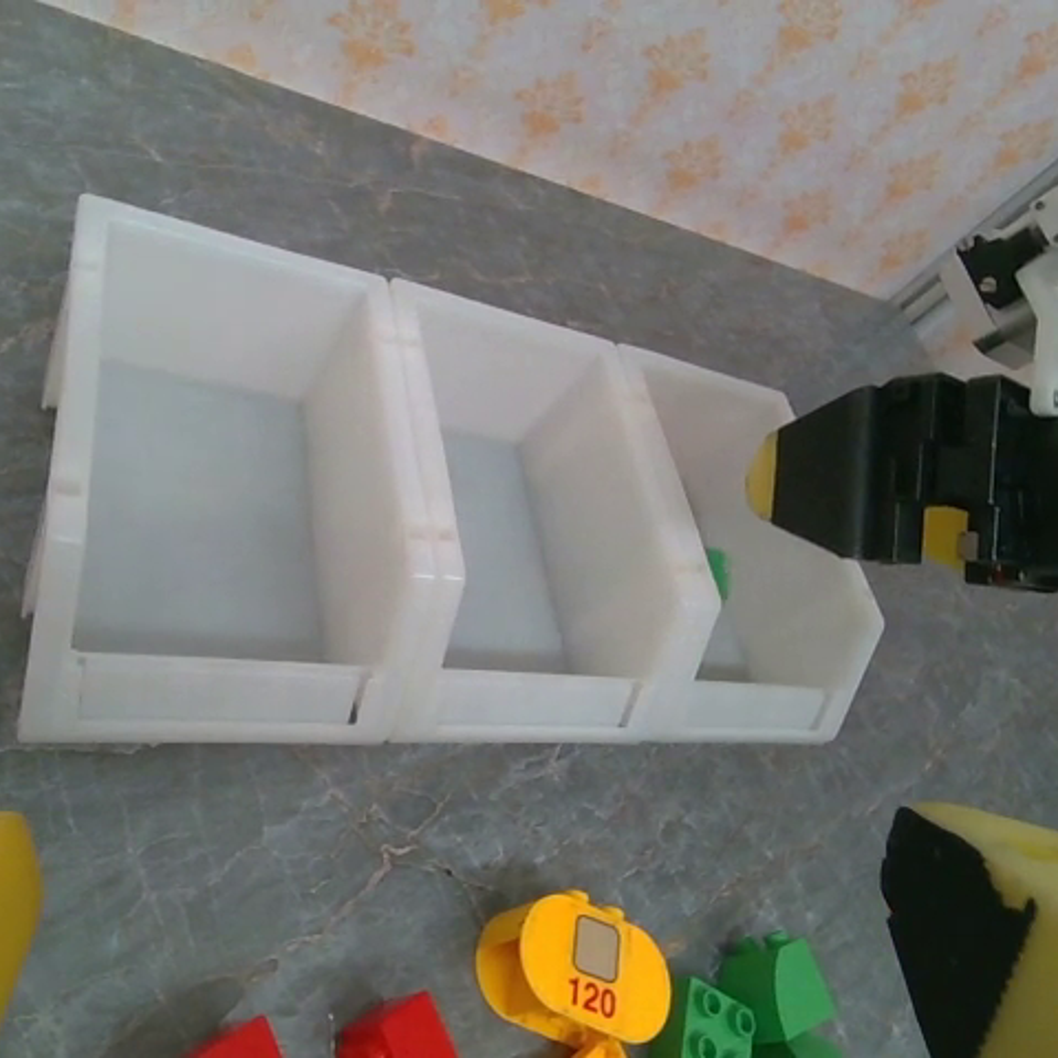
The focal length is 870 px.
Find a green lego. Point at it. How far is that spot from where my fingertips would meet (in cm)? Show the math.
Where the fingertips would meet: pixel (454, 852), depth ≈ 9.4 cm
Green lego: pixel (774, 979), depth ≈ 33.2 cm
Forward = object depth − fingertip depth = 33.2 − 9.4 = 23.8 cm
Right of the fingertips ≈ 12.7 cm
Down from the fingertips ≈ 13.8 cm
Straight-line distance = √(forward² + right² + down²) = √(23.8² + 12.7² + 13.8²) = 30.3 cm
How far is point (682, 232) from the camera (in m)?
0.70
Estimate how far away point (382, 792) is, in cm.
32.7
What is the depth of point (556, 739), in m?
0.34
